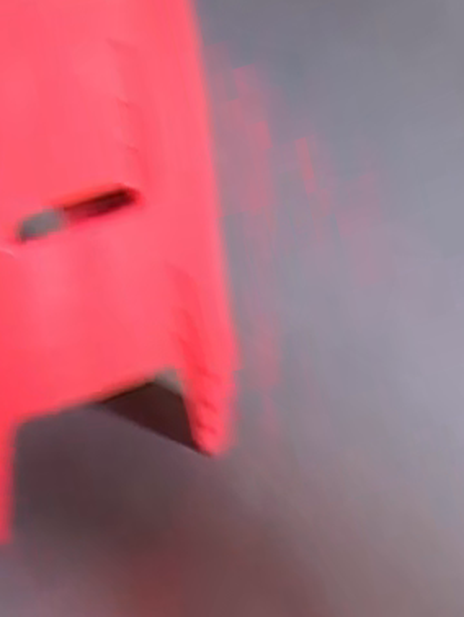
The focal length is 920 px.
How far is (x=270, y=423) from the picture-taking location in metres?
1.088

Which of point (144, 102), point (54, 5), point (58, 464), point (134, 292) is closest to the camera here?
point (54, 5)

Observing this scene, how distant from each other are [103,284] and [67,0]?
0.254 meters

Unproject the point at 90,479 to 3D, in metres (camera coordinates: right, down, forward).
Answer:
(-0.169, 0.204, 1.085)

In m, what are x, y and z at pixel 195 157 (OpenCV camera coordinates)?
(-0.034, -0.133, 0.854)

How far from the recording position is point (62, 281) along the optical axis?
0.850 m

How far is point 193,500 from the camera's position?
1.096m

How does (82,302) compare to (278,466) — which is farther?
(278,466)

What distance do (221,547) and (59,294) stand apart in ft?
1.367

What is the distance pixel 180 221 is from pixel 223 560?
1.452 feet

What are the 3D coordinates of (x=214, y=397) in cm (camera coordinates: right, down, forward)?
(-1.9, 10.0, 103.1)

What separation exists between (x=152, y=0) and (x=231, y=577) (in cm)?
65.8

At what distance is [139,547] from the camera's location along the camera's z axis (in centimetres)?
109.6

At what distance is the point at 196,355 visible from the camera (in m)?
0.973

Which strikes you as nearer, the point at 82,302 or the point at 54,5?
the point at 54,5

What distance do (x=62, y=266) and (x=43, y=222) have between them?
0.149ft

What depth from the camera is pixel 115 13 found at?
748 mm

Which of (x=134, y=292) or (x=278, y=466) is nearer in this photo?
(x=134, y=292)

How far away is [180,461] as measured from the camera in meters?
1.093

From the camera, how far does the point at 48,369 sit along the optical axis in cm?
88.7

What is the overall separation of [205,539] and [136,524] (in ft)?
0.281

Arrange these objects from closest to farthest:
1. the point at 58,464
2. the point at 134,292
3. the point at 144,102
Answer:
the point at 144,102 < the point at 134,292 < the point at 58,464

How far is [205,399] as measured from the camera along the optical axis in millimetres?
1033
